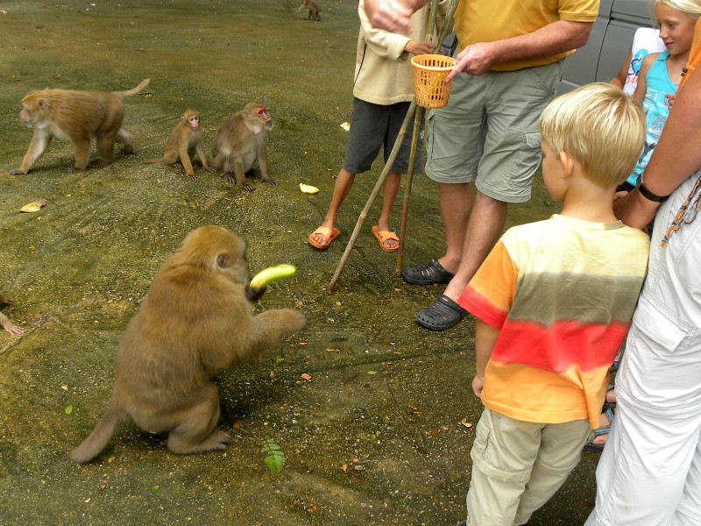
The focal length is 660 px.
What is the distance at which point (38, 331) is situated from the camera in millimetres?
3984

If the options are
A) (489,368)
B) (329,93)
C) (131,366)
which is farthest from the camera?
(329,93)

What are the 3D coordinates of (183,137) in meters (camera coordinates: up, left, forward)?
(1.17, 1.55, 6.13)

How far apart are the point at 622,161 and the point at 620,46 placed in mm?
4911

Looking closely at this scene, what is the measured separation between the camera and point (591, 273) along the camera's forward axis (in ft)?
7.00

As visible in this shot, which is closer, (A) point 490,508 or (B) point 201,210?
(A) point 490,508

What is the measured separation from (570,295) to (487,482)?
2.57 feet

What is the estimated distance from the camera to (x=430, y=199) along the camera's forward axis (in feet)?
20.3

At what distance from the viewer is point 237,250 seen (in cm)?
342

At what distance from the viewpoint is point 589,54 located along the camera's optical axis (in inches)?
262

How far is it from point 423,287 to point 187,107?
4282 mm

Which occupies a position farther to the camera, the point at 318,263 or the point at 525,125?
the point at 318,263

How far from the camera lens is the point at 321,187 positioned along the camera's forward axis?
617 centimetres

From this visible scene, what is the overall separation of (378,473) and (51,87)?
6674 millimetres

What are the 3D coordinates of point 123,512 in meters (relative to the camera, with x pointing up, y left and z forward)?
(-1.10, 1.00, 2.92)

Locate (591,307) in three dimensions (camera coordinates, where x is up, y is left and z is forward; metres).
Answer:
(-0.15, -0.80, 2.18)

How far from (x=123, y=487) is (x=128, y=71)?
6940 millimetres

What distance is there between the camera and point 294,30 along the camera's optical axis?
11953mm

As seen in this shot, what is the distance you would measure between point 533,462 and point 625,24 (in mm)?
5277

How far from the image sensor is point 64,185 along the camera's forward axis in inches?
229

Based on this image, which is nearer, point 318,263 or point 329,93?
point 318,263

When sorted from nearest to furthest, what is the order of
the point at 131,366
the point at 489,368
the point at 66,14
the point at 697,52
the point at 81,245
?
the point at 697,52
the point at 489,368
the point at 131,366
the point at 81,245
the point at 66,14

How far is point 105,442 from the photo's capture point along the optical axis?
3.12 metres
